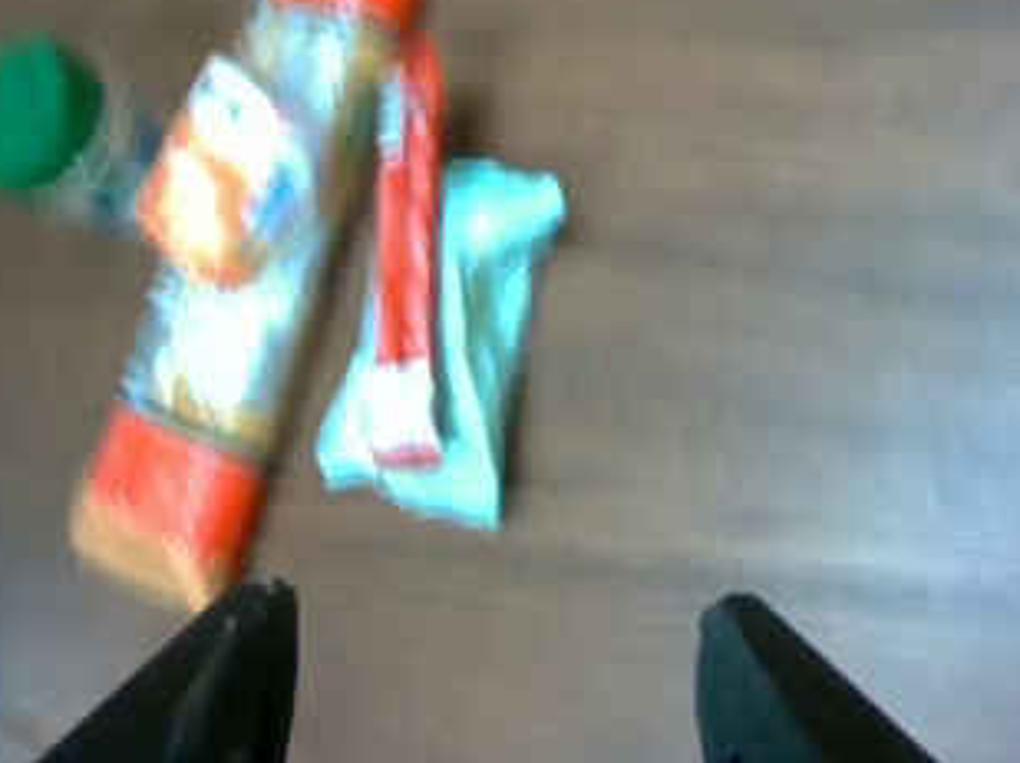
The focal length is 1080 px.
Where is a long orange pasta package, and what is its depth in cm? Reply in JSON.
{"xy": [245, 199], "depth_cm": 40.8}
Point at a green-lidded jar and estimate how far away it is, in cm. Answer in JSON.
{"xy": [61, 137], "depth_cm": 43.4}
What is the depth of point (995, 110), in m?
0.34
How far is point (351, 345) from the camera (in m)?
0.44
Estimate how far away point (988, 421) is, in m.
0.31
